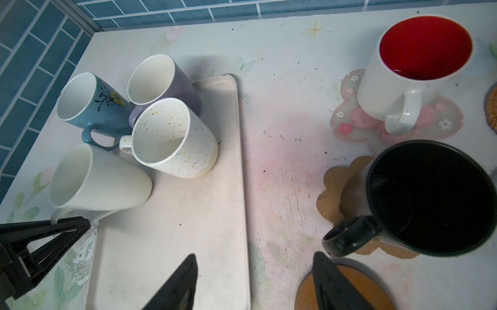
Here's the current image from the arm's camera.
The end effector points straight at the flower coaster at pixel <440, 125> after shifting 9.9 in right and 0.9 in up.
To be level with the flower coaster at pixel <440, 125>, the gripper must still advance 6.5 in.
The paw coaster at pixel <333, 187> lies ahead of the gripper tips, along the gripper axis, by 5.5 in.
Relative to the jaws, the side-to-side position of the paw coaster at pixel <333, 187> is 4.5 in right.
